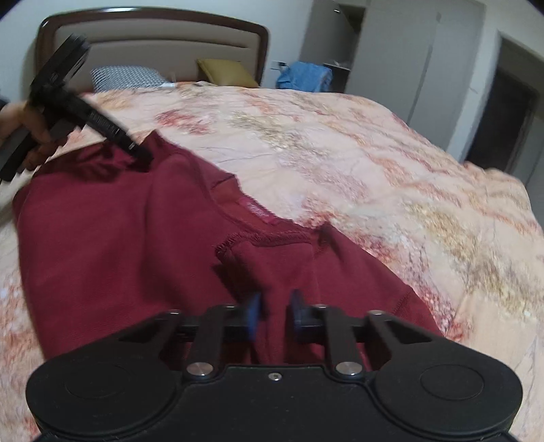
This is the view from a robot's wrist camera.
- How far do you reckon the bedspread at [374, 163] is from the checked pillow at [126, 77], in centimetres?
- 120.7 centimetres
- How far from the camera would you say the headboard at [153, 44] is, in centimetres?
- 115.7 centimetres
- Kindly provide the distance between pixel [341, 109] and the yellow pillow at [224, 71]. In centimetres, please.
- 88.9 centimetres
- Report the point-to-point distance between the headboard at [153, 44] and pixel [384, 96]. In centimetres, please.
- 226.9 centimetres
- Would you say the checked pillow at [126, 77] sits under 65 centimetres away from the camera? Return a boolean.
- false
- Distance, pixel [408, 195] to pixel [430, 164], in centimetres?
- 45.7 centimetres
